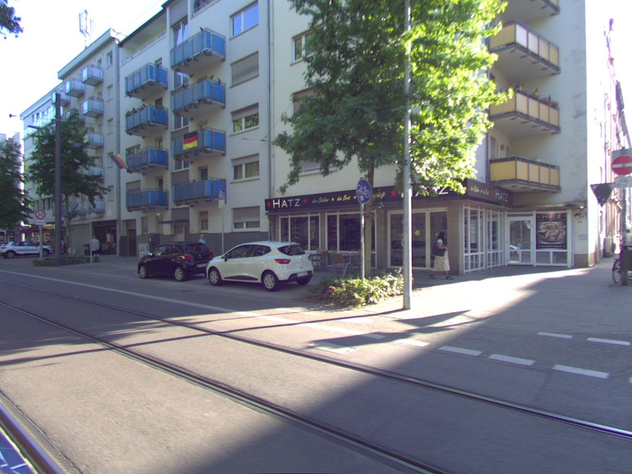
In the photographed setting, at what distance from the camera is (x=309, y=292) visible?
11741 mm

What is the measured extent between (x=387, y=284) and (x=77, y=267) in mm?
22080

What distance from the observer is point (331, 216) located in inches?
708

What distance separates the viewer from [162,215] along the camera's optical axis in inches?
1082

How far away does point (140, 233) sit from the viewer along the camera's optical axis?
29.6 m

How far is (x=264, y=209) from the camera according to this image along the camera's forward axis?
2089 cm

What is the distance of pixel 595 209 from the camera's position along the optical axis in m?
20.3

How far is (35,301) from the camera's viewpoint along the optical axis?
10.2 meters

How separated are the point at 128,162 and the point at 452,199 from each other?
2327cm

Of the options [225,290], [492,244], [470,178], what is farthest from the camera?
[492,244]

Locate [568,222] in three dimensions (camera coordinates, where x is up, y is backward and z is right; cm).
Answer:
(61, -1801, 1118)

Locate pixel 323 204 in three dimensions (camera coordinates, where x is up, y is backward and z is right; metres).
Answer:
(1.41, -17.61, 0.30)

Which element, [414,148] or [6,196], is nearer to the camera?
[414,148]

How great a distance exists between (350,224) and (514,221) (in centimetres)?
890

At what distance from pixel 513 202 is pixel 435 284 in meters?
9.94

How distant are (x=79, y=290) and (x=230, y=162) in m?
11.8

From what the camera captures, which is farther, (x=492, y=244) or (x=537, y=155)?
(x=537, y=155)

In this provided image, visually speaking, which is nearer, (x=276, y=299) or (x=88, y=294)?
(x=276, y=299)

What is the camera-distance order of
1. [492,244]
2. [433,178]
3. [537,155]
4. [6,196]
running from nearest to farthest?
1. [433,178]
2. [492,244]
3. [537,155]
4. [6,196]

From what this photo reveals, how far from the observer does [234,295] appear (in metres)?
11.7

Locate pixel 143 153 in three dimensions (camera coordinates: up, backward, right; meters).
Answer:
(5.54, -26.58, -11.89)

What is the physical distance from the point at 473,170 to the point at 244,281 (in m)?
7.48

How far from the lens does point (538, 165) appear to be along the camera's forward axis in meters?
17.7
